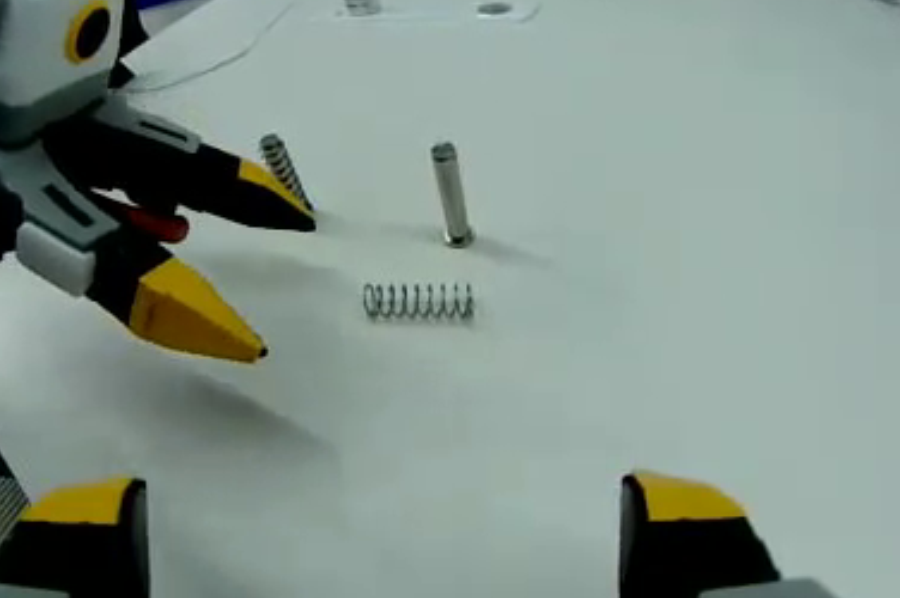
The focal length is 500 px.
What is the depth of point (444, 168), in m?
0.231
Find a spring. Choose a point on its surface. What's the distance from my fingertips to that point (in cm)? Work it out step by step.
Where the fingertips would meet: at (400, 477), depth ≈ 12.5 cm
Spring: at (415, 302), depth ≈ 24.1 cm
Ahead = object depth - fingertip depth = 24.1 - 12.5 = 11.6 cm
Right of the fingertips ≈ 1.0 cm
Down from the fingertips ≈ -3.5 cm
Distance = sqrt(ahead^2 + right^2 + down^2) = sqrt(11.6^2 + 1.0^2 + (-3.5)^2) = 12.2 cm
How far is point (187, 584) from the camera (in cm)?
15.9
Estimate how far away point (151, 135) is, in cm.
21.3
